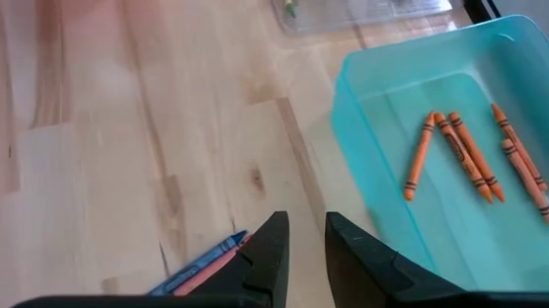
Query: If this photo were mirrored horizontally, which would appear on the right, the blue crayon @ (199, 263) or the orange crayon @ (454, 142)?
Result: The blue crayon
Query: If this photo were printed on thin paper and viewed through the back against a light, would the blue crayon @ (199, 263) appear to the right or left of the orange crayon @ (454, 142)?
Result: Right
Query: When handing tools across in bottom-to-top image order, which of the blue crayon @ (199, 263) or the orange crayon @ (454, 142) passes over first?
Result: The blue crayon
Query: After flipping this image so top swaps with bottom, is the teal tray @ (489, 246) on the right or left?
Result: Right
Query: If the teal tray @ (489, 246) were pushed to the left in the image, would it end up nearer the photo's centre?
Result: Yes
